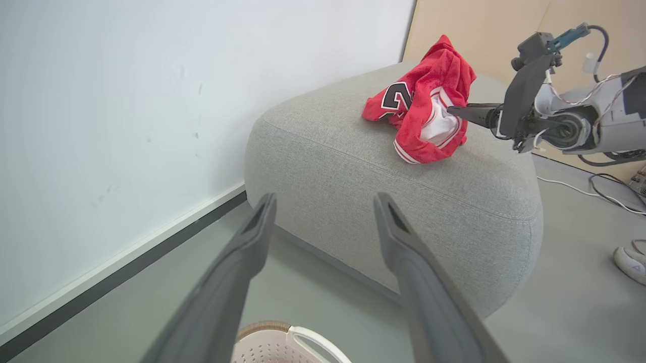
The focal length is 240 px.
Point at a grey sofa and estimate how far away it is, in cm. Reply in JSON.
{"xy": [454, 201], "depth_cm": 34.5}
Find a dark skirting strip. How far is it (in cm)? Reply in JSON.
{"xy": [101, 282], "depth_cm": 44.2}
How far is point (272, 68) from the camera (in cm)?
60.6
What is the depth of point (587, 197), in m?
0.970
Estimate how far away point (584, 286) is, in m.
0.617
